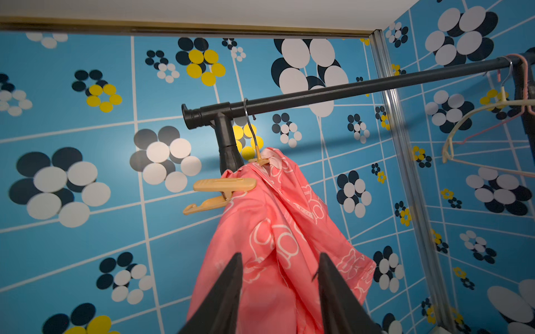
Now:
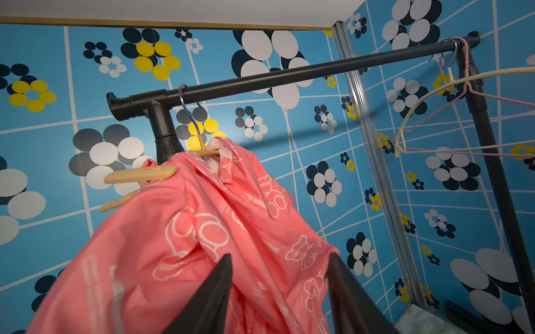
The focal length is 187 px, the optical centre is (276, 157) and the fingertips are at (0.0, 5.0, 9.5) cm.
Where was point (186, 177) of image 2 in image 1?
[264, 190]
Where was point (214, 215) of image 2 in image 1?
[287, 227]
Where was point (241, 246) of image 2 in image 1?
[305, 256]
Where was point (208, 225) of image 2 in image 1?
[284, 236]
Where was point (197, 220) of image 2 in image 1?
[275, 230]
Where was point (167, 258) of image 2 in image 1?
[250, 263]
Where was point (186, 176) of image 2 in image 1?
[264, 189]
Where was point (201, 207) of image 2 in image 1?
[279, 219]
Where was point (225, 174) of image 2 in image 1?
[276, 183]
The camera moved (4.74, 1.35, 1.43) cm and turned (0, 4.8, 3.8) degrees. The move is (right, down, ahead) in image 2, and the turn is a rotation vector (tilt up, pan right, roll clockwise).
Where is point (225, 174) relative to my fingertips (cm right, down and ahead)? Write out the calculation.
Same point in image 1: (276, 183)
Lens distortion: small
Corrected for the turn = (276, 183) rotated by (0, -4.8, -3.8) degrees = (262, 184)
Shift in x = 262 − 225 = 37 px
Pixels from centre = 262 − 276 = -14 px
Depth = (focal length × move right − pixels from centre × move ahead) / shift = (187 × 4.74 − (-14) × 1.43) / 37 = (886.38 − (-20.02)) / 37 = 906.4 / 37 = 24.5 cm
Right of the camera ≈ -6.7 cm
Down from the camera ≈ 2.0 cm
Offset = (right, down, depth) − fingertips = (-6.7, 2.0, 24.5) − (0.0, 5.0, 9.5) = (-6.7, -3.0, 15.0) cm
Between the fingers? no
